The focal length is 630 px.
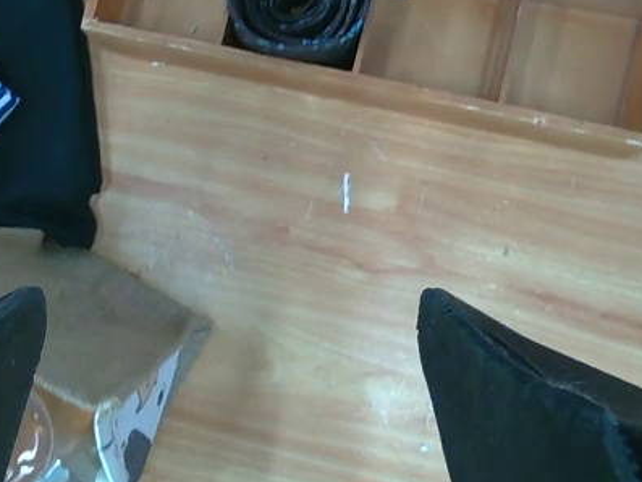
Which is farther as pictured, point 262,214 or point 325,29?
point 262,214

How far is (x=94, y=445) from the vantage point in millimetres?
277

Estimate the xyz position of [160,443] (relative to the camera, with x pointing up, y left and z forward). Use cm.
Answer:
(-13.7, 10.8, 41.7)

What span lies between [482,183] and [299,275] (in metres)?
0.132

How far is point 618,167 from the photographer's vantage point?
41.3 centimetres

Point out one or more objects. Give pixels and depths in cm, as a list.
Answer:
- bag (59,300): 33.7 cm

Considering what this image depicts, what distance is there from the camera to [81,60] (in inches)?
15.87

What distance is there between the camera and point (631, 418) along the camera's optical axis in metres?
0.078

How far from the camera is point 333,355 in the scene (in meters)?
0.416

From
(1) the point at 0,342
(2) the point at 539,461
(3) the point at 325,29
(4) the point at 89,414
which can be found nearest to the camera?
(2) the point at 539,461

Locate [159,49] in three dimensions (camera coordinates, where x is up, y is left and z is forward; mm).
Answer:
(125, 106, 399)

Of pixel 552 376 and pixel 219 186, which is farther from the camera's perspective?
pixel 219 186

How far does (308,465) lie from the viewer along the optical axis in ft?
1.363

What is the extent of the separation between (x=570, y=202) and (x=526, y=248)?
1.55 inches

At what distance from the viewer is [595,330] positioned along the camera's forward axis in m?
0.412

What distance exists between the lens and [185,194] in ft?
1.376

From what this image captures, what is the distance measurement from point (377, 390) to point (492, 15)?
0.255 m

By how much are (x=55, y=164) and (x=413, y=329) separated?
0.836 ft
